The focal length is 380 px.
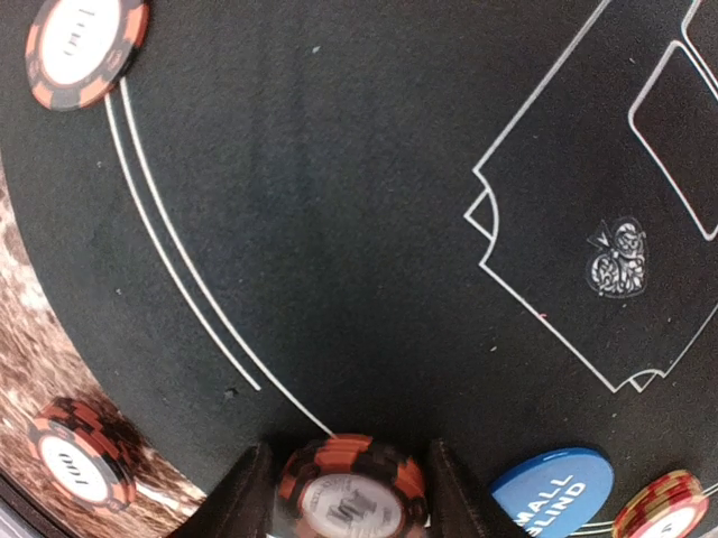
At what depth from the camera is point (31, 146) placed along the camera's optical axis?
76mm

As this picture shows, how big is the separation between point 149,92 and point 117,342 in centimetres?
6.4

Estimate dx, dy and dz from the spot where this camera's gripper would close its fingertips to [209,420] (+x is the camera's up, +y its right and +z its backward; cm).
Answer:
(1.1, -3.8, 0.0)

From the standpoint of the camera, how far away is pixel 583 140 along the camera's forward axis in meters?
0.07

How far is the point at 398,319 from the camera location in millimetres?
83

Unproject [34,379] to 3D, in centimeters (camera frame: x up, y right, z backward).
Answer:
(-3.8, -10.9, -9.9)

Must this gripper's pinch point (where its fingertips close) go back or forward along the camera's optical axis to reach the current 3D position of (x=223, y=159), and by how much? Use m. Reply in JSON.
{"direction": "back", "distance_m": 0.018}

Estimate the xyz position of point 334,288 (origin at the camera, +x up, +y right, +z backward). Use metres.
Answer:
(-0.004, -0.003, -0.082)

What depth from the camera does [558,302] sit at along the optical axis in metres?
0.08

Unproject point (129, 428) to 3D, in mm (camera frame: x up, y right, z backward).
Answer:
(-50, -69, -100)

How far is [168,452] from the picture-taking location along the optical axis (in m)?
0.10

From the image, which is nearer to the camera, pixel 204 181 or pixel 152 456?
pixel 204 181

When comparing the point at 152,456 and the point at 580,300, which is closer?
the point at 580,300

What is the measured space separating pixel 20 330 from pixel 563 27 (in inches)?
6.89

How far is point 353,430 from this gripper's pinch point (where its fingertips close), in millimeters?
11

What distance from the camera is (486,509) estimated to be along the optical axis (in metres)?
0.06

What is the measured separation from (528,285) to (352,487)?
62 mm

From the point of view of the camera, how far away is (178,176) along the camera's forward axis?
77mm

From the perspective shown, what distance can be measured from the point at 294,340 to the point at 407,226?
0.117 ft

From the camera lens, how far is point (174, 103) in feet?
0.24

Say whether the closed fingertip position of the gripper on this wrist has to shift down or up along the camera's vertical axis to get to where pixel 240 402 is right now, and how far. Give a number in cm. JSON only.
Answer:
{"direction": "up", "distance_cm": 1.8}

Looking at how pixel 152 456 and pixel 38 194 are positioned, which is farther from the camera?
pixel 152 456

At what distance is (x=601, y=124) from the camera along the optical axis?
0.07 m

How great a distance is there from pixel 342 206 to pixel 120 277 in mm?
58

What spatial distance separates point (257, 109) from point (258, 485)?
3.43 inches
